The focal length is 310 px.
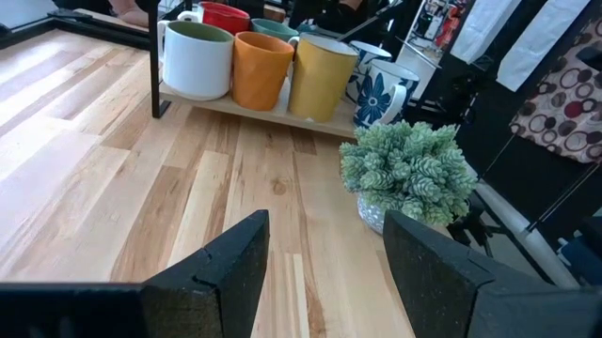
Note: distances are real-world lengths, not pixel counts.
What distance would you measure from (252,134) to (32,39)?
47.7 cm

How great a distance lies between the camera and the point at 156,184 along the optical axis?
14.23 inches

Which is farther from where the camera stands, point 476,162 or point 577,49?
point 476,162

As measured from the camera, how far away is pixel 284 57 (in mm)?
439

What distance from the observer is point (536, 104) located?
2.117m

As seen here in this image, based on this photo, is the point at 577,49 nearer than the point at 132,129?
No

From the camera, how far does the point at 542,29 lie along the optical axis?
2.083 meters

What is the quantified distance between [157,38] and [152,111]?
0.113 metres

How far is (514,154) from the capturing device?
228.2 cm

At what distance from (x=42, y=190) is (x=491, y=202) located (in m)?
2.736

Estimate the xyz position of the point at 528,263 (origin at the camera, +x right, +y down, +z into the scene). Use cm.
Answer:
(140.2, 57.2, 187.3)

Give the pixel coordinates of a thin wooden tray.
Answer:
(273, 111)

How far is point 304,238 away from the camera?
0.358m

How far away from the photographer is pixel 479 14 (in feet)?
8.286

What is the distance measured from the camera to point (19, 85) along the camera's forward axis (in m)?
0.444

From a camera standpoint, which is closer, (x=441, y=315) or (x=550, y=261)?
(x=441, y=315)

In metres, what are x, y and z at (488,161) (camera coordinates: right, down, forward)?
(1.533, -0.081, 2.493)

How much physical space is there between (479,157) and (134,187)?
9.225 ft
